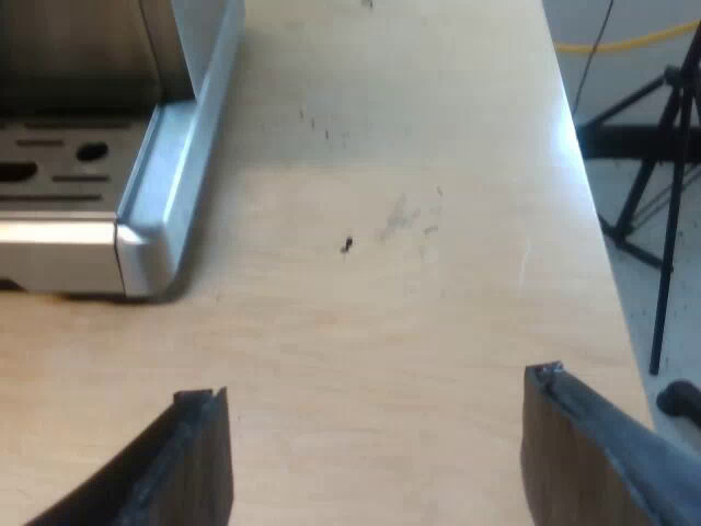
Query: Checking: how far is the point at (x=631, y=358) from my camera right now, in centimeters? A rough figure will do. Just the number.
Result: 37
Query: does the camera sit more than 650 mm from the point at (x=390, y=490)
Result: Nope
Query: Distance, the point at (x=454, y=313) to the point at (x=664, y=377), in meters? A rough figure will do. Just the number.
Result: 0.89
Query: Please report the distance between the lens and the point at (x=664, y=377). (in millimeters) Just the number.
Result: 1139
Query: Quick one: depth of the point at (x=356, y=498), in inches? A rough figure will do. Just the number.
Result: 13
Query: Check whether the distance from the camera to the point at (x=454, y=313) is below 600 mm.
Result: Yep
